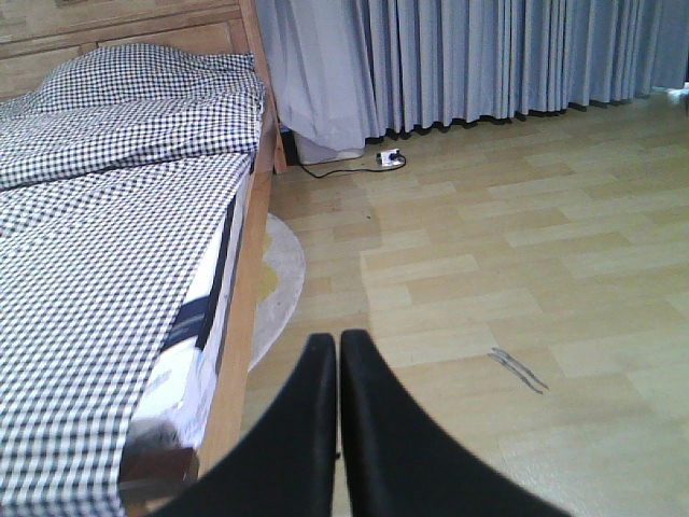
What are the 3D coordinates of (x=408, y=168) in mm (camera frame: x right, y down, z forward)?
(351, -315, 2510)

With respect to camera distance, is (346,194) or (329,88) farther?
(329,88)

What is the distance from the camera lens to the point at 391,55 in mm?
2626

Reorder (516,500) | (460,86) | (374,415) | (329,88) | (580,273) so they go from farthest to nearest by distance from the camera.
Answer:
1. (460,86)
2. (329,88)
3. (580,273)
4. (374,415)
5. (516,500)

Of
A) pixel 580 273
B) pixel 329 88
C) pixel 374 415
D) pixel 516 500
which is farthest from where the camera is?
pixel 329 88

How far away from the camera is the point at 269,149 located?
2106 millimetres

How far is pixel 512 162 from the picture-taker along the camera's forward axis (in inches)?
94.99

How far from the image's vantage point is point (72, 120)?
1.815 metres

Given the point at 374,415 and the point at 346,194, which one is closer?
the point at 374,415

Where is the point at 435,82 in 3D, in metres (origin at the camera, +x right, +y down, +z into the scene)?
(0.517, -0.781, 2.737)

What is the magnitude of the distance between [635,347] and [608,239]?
0.526m

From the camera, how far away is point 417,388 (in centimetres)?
134.0

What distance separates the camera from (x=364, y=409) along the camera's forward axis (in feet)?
0.278

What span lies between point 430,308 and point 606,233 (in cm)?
70.9

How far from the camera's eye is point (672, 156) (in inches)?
88.31

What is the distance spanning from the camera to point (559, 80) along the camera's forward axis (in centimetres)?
272.0

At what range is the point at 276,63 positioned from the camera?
8.217 feet

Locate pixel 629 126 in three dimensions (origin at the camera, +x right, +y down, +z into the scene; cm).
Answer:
(139.8, -51.8, 256.6)

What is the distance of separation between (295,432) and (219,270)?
1.012 meters

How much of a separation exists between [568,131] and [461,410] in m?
1.834

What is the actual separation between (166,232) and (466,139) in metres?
1.916

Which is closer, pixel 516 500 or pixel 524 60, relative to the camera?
pixel 516 500

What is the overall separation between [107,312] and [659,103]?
2.856 meters
